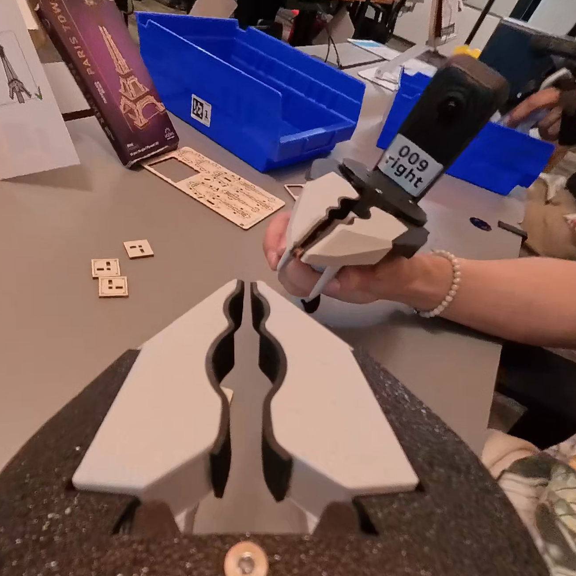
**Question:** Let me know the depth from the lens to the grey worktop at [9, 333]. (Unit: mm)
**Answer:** About 227 millimetres.

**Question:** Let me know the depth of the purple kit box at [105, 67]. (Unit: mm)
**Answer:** About 399 millimetres.

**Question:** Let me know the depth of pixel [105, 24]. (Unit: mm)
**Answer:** About 404 millimetres.

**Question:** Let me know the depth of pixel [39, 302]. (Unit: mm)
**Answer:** About 253 millimetres.

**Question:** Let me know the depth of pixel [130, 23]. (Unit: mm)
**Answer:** About 2256 millimetres.

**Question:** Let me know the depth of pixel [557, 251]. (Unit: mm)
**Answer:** About 1023 millimetres.

